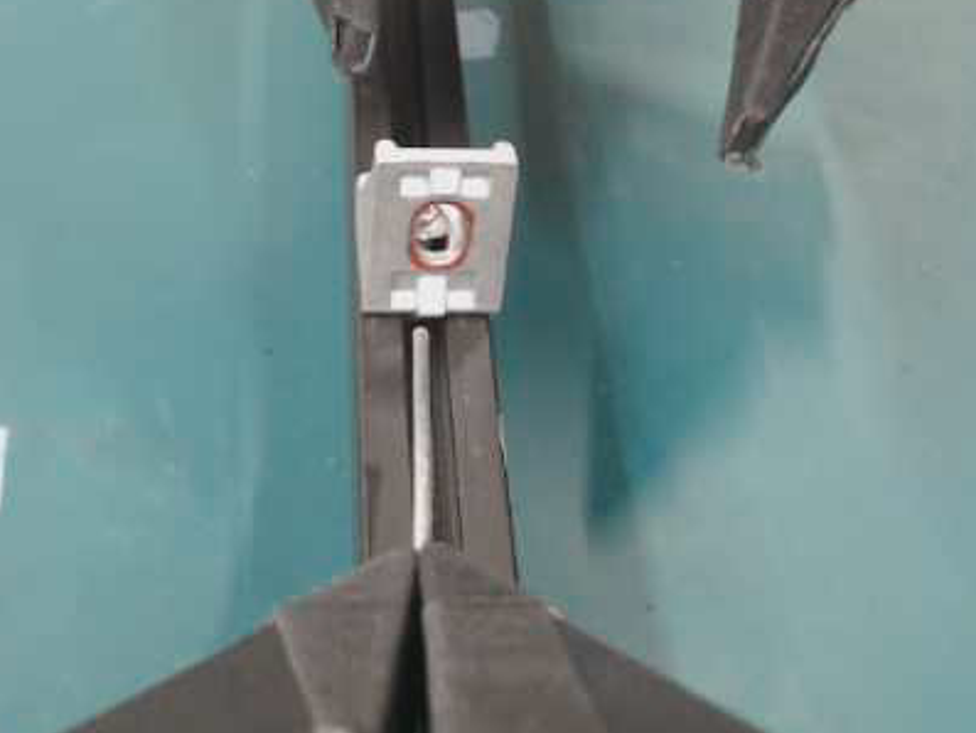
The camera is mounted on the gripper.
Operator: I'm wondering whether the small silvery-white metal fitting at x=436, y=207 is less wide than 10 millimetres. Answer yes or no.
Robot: No
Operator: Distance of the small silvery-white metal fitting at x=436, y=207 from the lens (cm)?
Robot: 21.7 centimetres
